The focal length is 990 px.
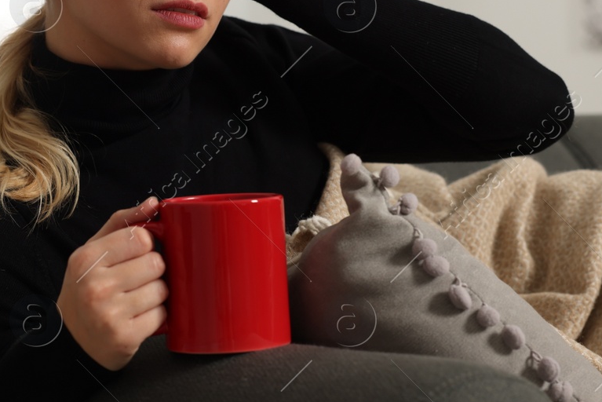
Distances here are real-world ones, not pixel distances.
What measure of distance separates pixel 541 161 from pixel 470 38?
44cm

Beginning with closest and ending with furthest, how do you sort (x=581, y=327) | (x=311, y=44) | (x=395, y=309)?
1. (x=395, y=309)
2. (x=581, y=327)
3. (x=311, y=44)

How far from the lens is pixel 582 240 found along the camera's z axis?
3.75ft

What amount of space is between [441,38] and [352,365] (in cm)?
58

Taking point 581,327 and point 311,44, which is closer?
point 581,327

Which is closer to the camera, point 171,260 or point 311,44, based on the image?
point 171,260

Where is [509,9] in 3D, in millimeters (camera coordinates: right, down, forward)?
(697, -647, 3418)

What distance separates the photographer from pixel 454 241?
86cm

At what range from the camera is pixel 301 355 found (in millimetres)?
686

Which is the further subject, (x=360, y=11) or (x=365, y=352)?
(x=360, y=11)

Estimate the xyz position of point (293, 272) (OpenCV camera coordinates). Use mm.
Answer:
(-7, 59, 841)

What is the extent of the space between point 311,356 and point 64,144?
1.41 ft

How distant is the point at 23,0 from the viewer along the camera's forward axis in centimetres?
241

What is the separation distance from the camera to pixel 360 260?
30.4 inches

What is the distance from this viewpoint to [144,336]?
28.2 inches

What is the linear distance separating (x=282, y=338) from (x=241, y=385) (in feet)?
0.25

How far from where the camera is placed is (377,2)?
1110mm

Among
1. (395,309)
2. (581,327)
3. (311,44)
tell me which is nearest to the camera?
(395,309)

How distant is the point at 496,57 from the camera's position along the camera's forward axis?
1156 mm

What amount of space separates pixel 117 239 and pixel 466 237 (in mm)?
539

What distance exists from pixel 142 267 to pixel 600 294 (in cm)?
61

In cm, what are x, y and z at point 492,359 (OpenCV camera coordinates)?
(15, 12, 79)

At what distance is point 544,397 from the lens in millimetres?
645
